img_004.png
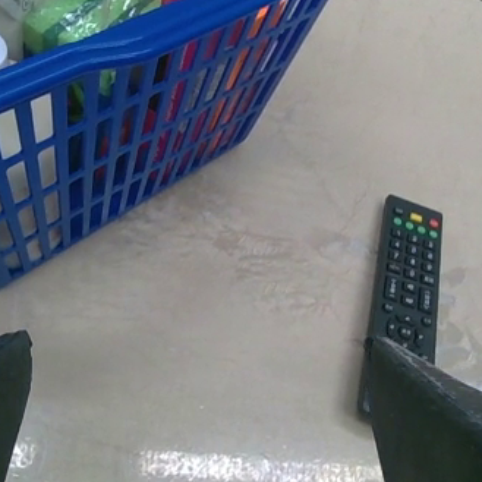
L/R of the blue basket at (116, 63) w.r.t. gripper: left
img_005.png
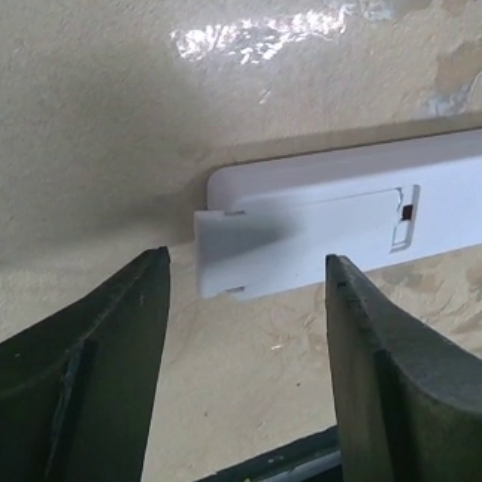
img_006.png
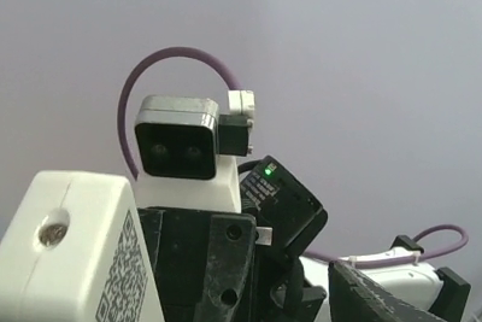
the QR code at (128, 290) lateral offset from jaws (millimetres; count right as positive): -15
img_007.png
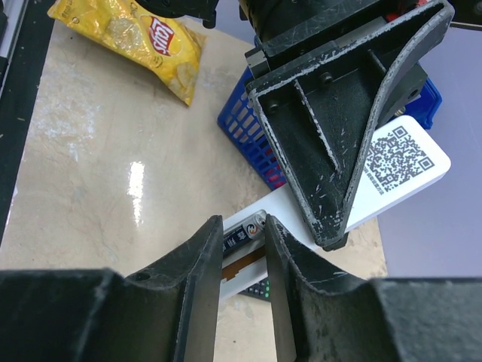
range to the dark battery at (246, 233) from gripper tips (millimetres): 7
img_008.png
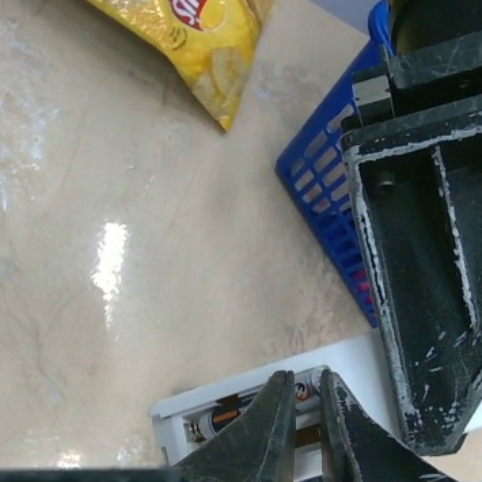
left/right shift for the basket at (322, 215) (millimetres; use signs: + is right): +11
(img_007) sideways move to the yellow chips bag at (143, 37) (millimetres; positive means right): -161
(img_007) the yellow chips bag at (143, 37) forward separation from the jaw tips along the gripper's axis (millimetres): 388
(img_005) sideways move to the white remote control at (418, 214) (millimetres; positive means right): +52
